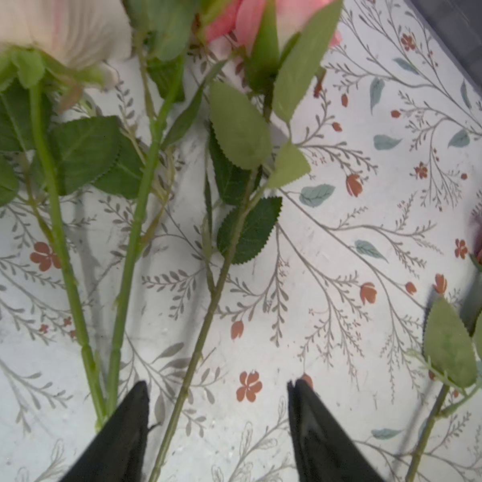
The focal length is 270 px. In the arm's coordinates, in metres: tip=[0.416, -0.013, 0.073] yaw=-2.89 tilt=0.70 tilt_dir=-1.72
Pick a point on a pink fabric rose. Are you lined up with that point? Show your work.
Pink fabric rose: at (211, 308)
Going straight down, the gripper lands at: (186, 362)
Error right in the image ≈ 0.013 m
Error up in the image ≈ 0.026 m
Image right, in the arm's axes = (cos(yaw), sin(yaw)) = (cos(-2.89), sin(-2.89)) = (-0.969, -0.249)
Image up, in the arm's axes = (-sin(yaw), cos(yaw)) = (0.249, -0.969)
Move = error right · image right + error up · image up = 0.013 · (-0.969, -0.249) + 0.026 · (0.249, -0.969) = (-0.006, -0.028) m
Target = tip + move = (0.416, -0.013) + (-0.006, -0.028) = (0.410, -0.041) m
Length of the move = √((-0.006)² + (-0.028)²) = 0.029 m
Lined up (within 0.02 m)? 0.029 ≥ 0.02, so no
